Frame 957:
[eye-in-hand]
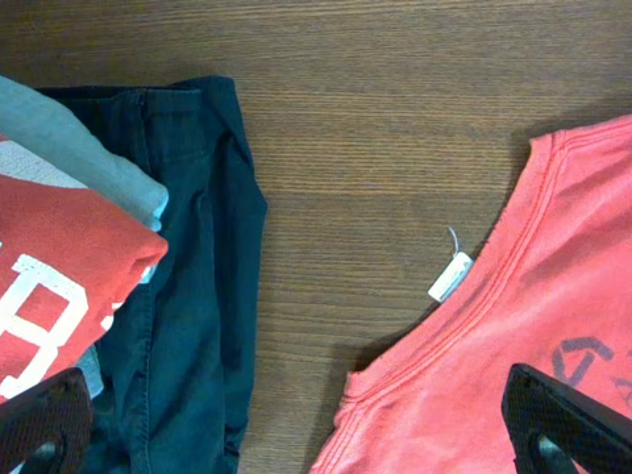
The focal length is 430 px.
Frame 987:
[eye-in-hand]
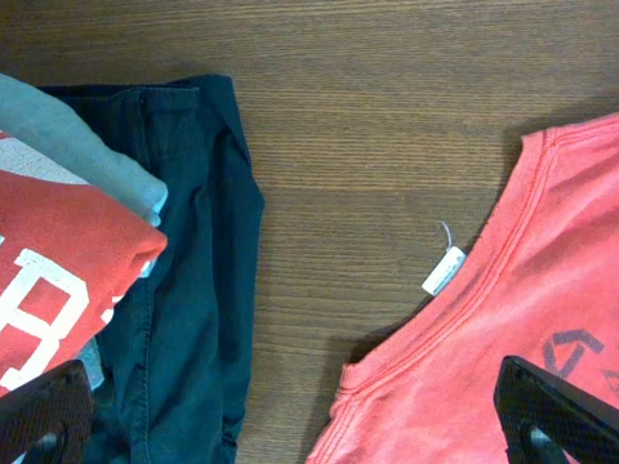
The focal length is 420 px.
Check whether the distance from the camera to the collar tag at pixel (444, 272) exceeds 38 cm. no
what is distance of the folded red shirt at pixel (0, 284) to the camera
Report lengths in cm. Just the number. 16.2
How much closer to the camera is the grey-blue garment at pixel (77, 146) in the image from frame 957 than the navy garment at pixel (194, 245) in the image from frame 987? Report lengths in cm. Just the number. 3.4
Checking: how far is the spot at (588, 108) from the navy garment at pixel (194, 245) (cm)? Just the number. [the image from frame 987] 26.2
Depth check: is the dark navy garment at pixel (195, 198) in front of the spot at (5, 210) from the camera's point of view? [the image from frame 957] no
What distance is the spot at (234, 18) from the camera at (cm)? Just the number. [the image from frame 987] 28.7
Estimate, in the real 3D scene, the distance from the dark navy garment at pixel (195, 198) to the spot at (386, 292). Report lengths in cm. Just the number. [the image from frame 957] 12.9
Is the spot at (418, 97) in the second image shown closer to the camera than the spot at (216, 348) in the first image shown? no
